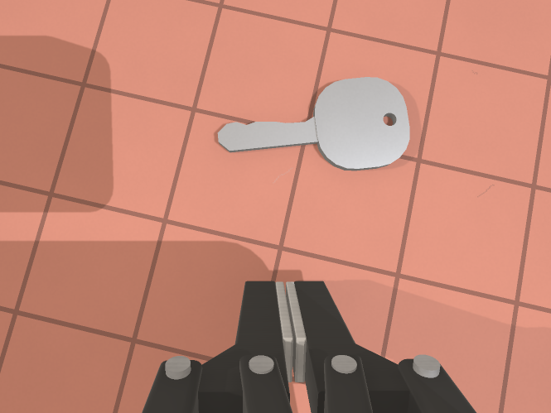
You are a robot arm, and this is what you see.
> In the eye-in-hand camera, how far vertically is the key @ (337, 127) from the gripper's approach line? Round it. Reply in plain English.
In the end effector frame, the vertical misalignment between the approach axis and the key @ (337, 127) is 4 centimeters up.
> Which direction, left or right, aligns the end effector with the key @ (337, 127)? Reply in plain English.
The side of the gripper that the key @ (337, 127) is on is the right.
> What planar move lines the claw up with pixel (534, 136), no forward motion? Round it. Reply in plain English.
Centering the claw on pixel (534, 136) means moving it 8 centimeters right and 4 centimeters up.
> does the gripper need to shift right to line up with pixel (38, 128)
Yes or no?
No
